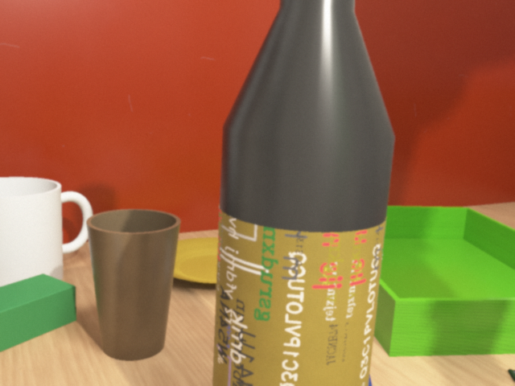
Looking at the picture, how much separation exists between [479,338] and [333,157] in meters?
0.30

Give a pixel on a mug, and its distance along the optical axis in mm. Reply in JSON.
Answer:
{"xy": [35, 228], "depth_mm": 488}

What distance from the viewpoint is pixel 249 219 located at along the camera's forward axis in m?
0.22

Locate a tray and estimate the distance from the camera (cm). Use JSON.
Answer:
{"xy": [446, 269], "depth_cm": 61.6}

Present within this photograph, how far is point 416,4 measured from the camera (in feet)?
2.66

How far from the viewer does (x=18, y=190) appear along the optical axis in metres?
0.55

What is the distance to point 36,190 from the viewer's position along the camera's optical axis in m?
0.55

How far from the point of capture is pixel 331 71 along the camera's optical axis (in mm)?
209

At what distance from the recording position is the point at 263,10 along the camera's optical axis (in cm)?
69.8

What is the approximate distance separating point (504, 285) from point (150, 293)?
392 millimetres

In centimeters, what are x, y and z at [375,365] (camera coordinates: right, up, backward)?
(8.9, -13.0, -40.6)

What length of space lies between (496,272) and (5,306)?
1.674 feet

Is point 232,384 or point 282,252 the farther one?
point 232,384

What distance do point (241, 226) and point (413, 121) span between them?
27.43 inches

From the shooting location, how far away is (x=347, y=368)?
0.23 m

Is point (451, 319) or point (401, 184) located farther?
point (401, 184)

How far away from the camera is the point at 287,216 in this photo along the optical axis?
211 millimetres

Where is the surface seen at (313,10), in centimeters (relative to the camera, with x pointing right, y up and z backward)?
(2.2, 7.2, -21.3)

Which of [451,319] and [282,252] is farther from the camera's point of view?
[451,319]
